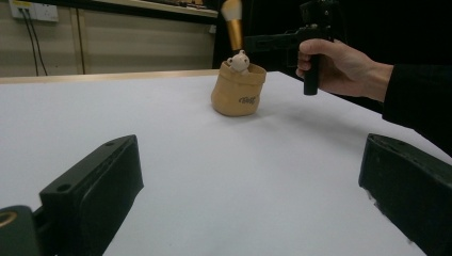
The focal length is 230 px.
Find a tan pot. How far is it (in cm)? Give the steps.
Position in the image: (236, 93)
Endpoints: (217, 84), (259, 94)
Apparent span = sqrt((259 - 217)^2 + (94 - 84)^2) = 43 px
Actual span: about 7.2 cm
Depth = focal length * actual span / apparent span = 230 * 7.2 / 43 = 38.5 cm
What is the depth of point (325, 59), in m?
0.38
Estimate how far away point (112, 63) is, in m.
1.46
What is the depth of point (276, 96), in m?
0.52
